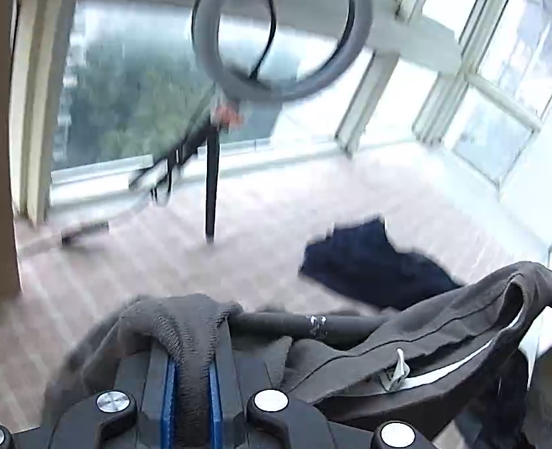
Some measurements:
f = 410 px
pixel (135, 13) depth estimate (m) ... 0.50
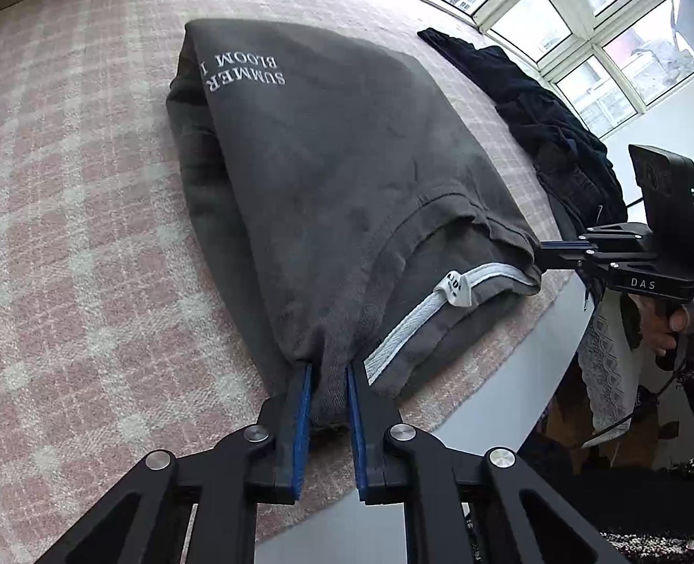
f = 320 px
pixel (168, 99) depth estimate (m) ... 0.16
